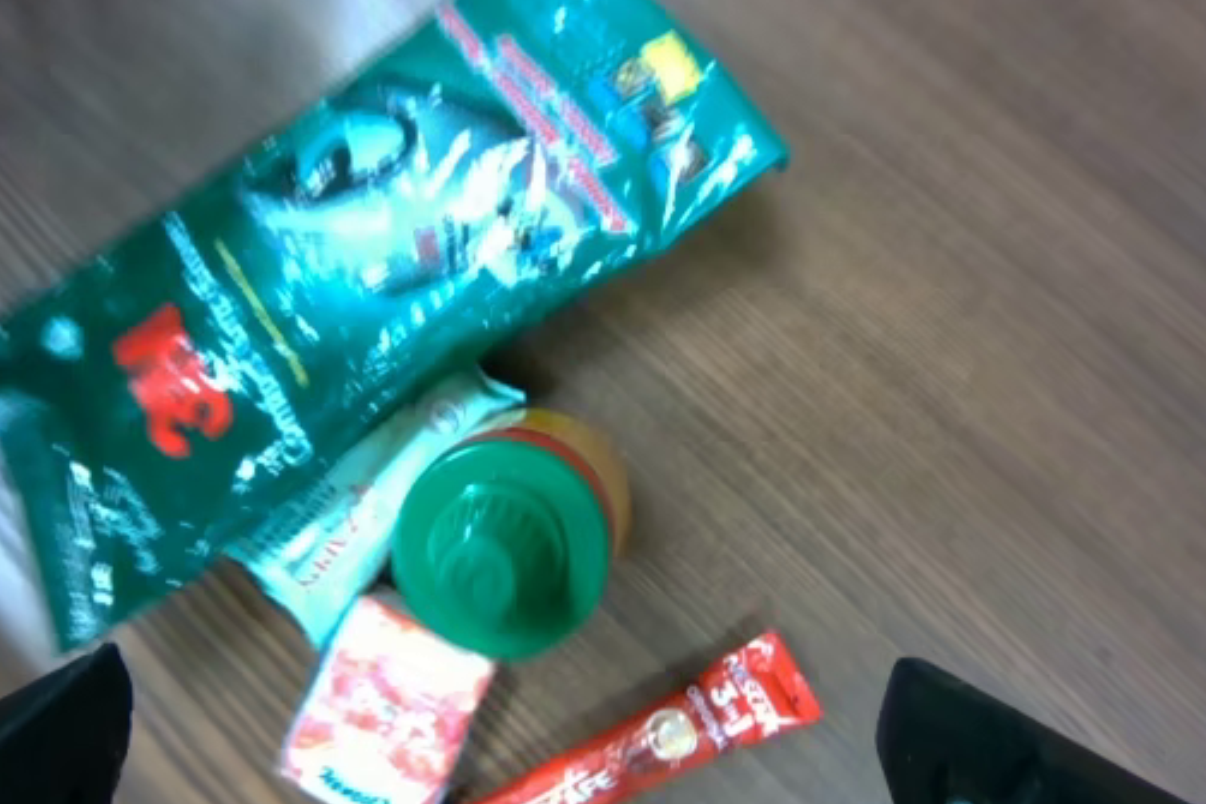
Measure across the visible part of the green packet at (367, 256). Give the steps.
Physical size ~ 28.4 cm
Opposite edges: (23, 497), (686, 34)
Size in the image = sqrt((686 - 23)**2 + (497 - 34)**2) = 809 px
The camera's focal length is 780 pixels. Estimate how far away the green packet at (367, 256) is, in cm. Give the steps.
Distance = focal length * physical size / size in the image = 780 * 28.4 / 809 = 27.4 cm
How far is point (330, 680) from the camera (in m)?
0.273
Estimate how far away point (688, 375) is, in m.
0.294
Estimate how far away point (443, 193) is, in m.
0.266
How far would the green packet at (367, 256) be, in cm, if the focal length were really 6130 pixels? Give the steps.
Distance = focal length * physical size / size in the image = 6130 * 28.4 / 809 = 215.2 cm
